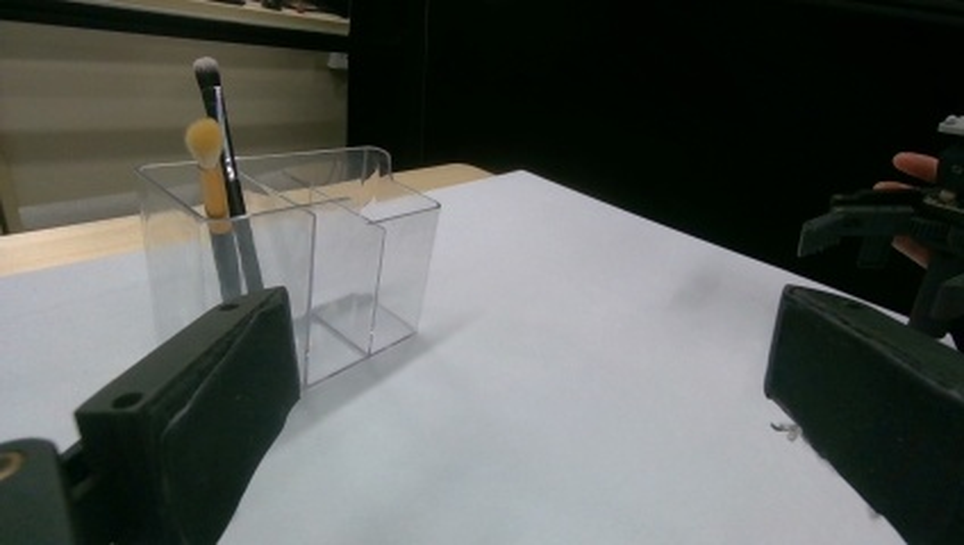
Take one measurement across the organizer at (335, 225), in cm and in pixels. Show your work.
Physical size ~ 12.9 cm
Edge pixels: (151, 282), (427, 259)
Size in pixels = sqrt((427 - 151)**2 + (282 - 259)**2) = 277 px
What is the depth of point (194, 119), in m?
1.411
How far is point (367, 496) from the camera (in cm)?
20.1
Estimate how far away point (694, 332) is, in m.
0.381
